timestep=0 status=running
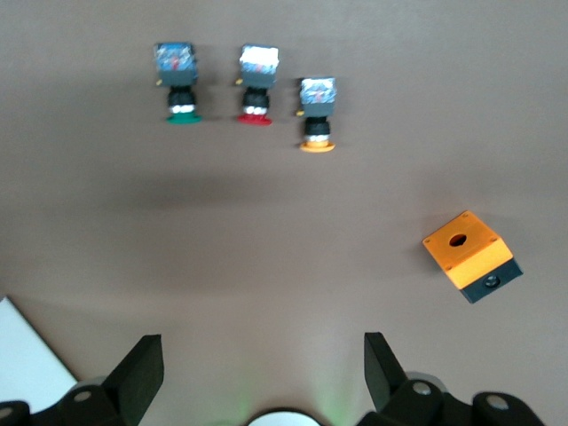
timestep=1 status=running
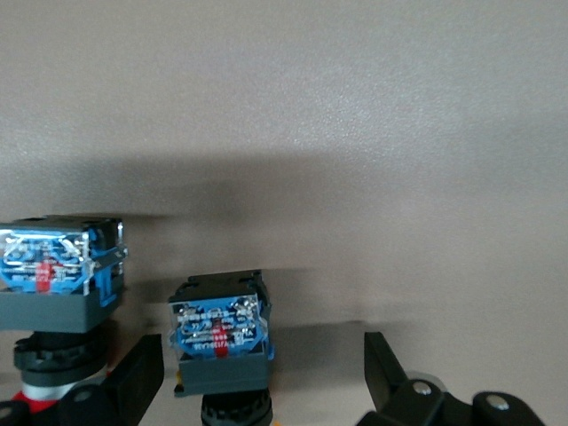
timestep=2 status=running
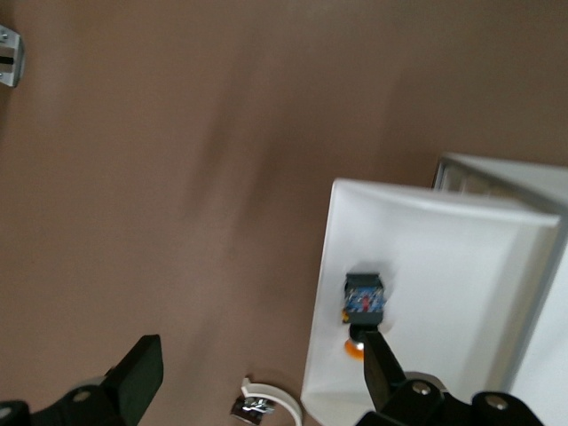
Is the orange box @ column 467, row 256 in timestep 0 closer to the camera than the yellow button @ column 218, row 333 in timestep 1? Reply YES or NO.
NO
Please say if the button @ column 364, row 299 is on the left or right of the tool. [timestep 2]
right
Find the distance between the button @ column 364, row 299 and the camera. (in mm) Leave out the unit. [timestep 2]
317
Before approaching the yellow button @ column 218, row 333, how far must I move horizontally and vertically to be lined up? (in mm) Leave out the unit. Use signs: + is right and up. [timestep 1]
[-15, +19]
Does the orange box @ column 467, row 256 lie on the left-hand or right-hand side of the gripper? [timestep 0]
right
